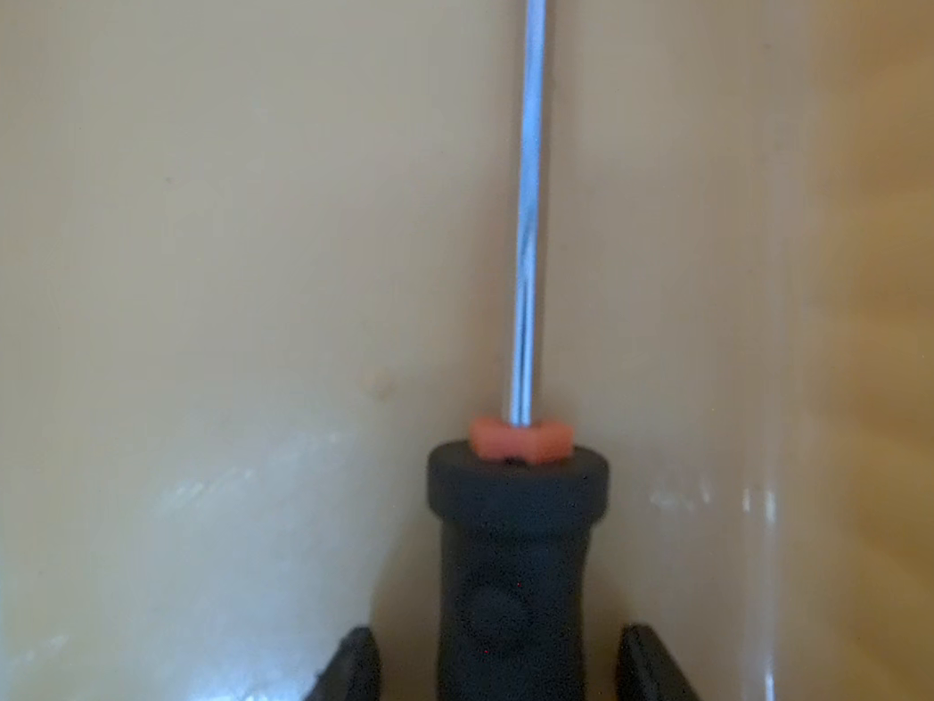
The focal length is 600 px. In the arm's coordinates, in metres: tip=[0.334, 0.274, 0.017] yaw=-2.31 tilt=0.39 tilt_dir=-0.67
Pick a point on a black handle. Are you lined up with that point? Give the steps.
Black handle: at (514, 566)
Spot straight below the gripper: (496, 654)
Error right in the picture ~ 0.002 m
Error up in the picture ~ 0.018 m
Picture right, in the arm's axes = (cos(yaw), sin(yaw)) = (cos(-2.31), sin(-2.31)) = (-0.674, -0.739)
Picture up, in the arm's axes = (-sin(yaw), cos(yaw)) = (0.739, -0.674)
Move = error right * picture right + error up * picture up = 0.002 * (-0.674, -0.739) + 0.018 * (0.739, -0.674) = (0.012, -0.014) m
Goal = tip + move = (0.334, 0.274) + (0.012, -0.014) = (0.346, 0.260) m
Length of the move = sqrt(0.012**2 + (-0.014)**2) = 0.018 m
Lined up (within 0.02 m)? 0.018 < 0.02, so yes
